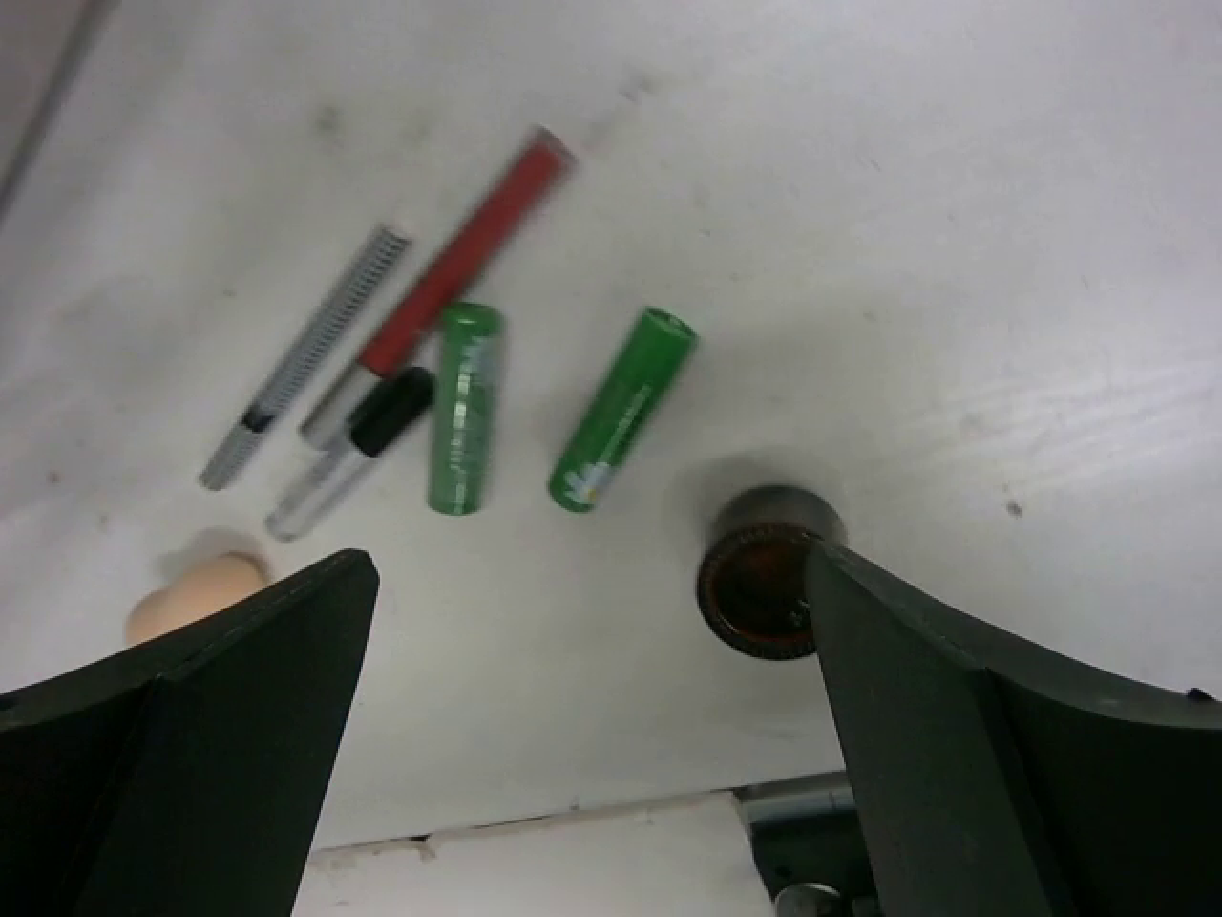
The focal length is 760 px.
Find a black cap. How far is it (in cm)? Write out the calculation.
Location: (401, 400)
Opposite edges: (352, 444), (429, 372)
Span in the image = √((429 − 352)² + (444 − 372)²) = 105 px
Physical span ≈ 3.7 cm
Depth = focal length × physical span / span in the image = 760 × 3.7 / 105 = 26.8 cm
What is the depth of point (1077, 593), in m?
0.230
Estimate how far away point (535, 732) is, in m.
0.299
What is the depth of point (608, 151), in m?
0.216
